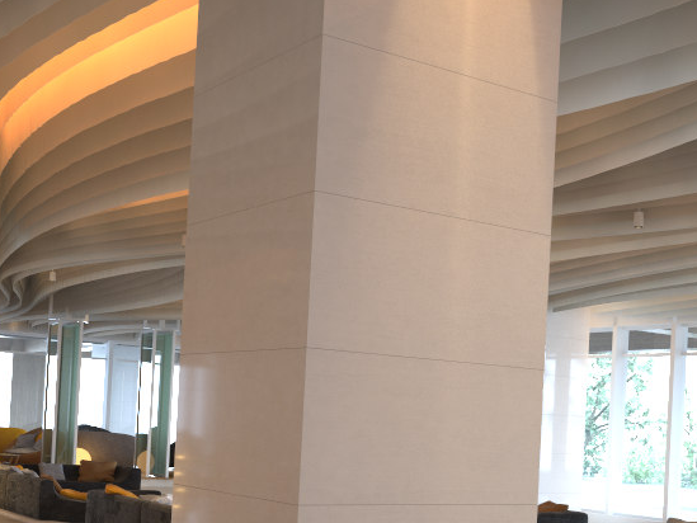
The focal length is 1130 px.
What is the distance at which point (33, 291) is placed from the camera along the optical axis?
21.6m

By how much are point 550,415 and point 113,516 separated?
728cm

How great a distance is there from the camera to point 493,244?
16.5 feet

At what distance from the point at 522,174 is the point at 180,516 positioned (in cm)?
227

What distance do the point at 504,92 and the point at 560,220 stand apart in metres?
5.90

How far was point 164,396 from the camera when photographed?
25104 millimetres

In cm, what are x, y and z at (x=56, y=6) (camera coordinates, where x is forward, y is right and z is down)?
(727, -172, -149)

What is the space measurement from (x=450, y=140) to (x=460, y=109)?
0.49 feet

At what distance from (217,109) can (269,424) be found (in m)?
1.60

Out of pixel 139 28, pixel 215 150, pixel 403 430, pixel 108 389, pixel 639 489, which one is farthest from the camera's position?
pixel 108 389

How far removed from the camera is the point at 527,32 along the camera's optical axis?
207 inches

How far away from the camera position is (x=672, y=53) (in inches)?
243

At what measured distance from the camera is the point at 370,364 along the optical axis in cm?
466

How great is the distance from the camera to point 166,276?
723 inches

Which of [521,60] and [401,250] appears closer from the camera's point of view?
[401,250]

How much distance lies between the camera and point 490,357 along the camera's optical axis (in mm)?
4982

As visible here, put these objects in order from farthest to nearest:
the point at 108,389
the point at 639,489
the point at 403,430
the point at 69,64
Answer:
the point at 108,389 → the point at 639,489 → the point at 69,64 → the point at 403,430

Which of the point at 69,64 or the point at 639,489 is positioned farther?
the point at 639,489

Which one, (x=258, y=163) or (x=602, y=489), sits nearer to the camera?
(x=258, y=163)

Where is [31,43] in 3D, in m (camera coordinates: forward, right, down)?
(7.58, -1.95, -1.33)

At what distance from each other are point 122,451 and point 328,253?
2301 cm

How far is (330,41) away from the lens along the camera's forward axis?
4.70 m

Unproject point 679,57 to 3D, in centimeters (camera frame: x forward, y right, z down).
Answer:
(612, 179, -110)
